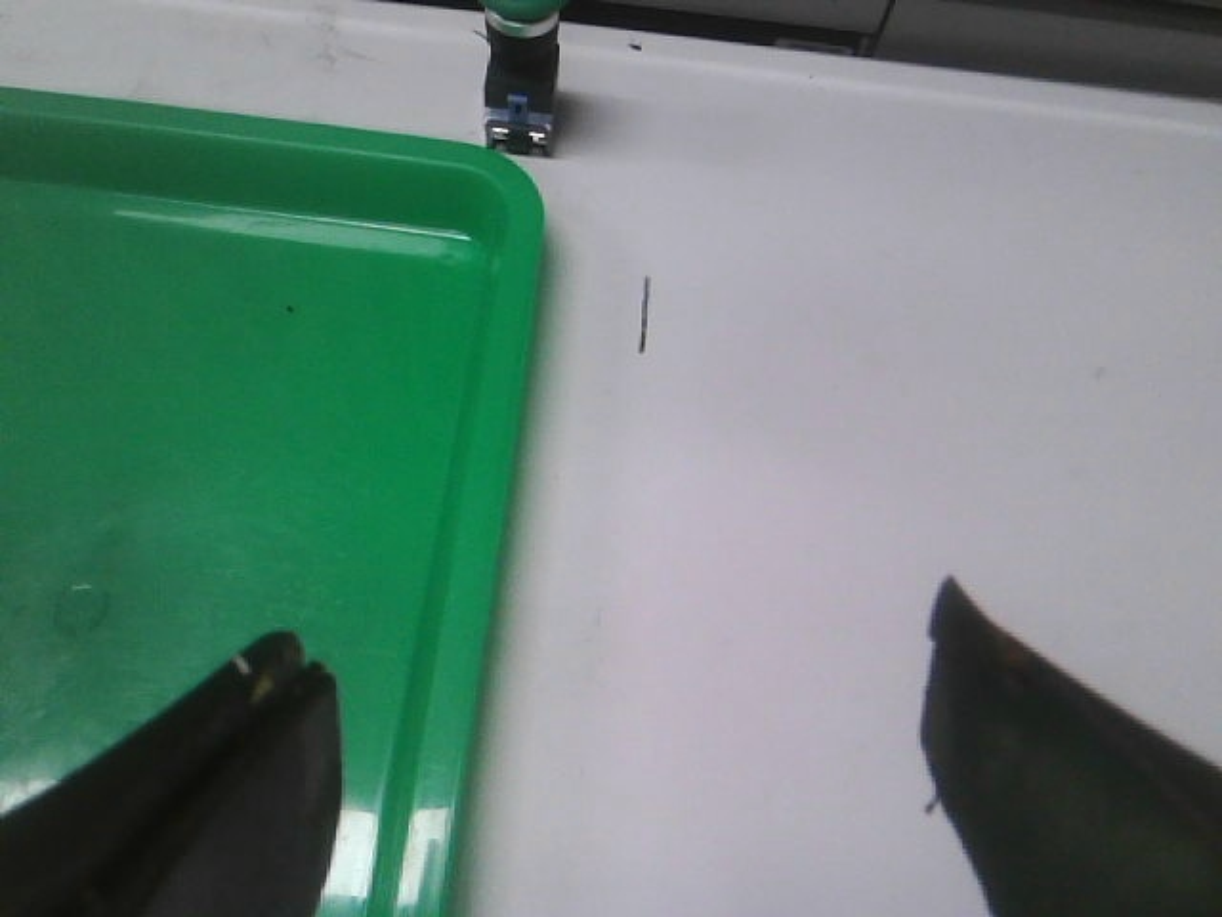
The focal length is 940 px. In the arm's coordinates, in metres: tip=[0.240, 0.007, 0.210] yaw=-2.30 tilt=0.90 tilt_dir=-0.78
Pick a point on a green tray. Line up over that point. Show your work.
Green tray: pixel (264, 319)
Spot straight below the gripper: (591, 875)
Error right in the picture ~ -0.124 m
Error up in the picture ~ 0.192 m
Picture right, in the arm's axes = (cos(yaw), sin(yaw)) = (cos(-2.30), sin(-2.30)) = (-0.666, -0.746)
Picture up, in the arm's axes = (-sin(yaw), cos(yaw)) = (0.746, -0.666)
Move = error right * picture right + error up * picture up = -0.124 * (-0.666, -0.746) + 0.192 * (0.746, -0.666) = (0.226, -0.035) m
Target = tip + move = (0.240, 0.007) + (0.226, -0.035) = (0.466, -0.028) m
Distance to move = sqrt(0.226**2 + (-0.035)**2) = 0.229 m
Lined up before moving (within 0.02 m)? 0.229 >= 0.02, so no
